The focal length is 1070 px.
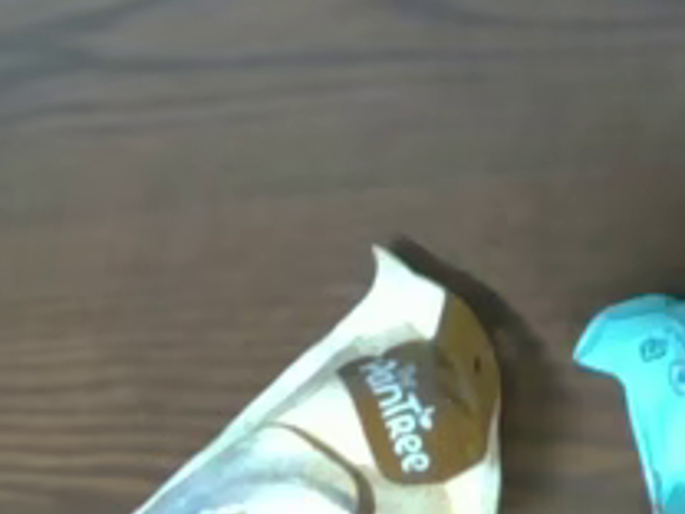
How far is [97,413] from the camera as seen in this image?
490 mm

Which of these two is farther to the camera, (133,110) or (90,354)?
(133,110)

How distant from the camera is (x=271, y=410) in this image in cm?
42.8

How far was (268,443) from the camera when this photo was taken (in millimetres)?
389

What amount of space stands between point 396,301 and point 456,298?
2.9 cm

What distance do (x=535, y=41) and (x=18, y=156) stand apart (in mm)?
277

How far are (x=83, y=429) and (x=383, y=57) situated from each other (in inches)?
8.73

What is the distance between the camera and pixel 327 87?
1.710 feet

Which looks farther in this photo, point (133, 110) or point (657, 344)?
point (133, 110)

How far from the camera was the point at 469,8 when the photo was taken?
51.0cm

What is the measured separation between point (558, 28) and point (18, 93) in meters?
0.296

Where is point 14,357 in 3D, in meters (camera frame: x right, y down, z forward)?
(-0.156, 0.049, 0.522)

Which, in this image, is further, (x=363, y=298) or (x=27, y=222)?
(x=27, y=222)

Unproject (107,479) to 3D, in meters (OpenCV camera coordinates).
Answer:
(-0.103, 0.099, 0.472)

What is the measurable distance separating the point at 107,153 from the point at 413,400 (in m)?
0.244

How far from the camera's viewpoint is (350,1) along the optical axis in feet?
1.768

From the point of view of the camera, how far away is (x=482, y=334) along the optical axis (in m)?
0.409

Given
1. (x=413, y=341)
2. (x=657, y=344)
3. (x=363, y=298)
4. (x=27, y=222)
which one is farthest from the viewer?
(x=27, y=222)

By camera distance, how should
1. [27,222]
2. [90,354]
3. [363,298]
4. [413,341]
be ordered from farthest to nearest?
1. [27,222]
2. [90,354]
3. [363,298]
4. [413,341]

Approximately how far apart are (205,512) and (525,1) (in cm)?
27.4

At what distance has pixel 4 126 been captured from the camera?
1.951 ft

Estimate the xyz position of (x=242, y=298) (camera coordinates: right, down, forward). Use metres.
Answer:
(-0.044, 0.019, 0.487)

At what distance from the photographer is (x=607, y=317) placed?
0.383 metres
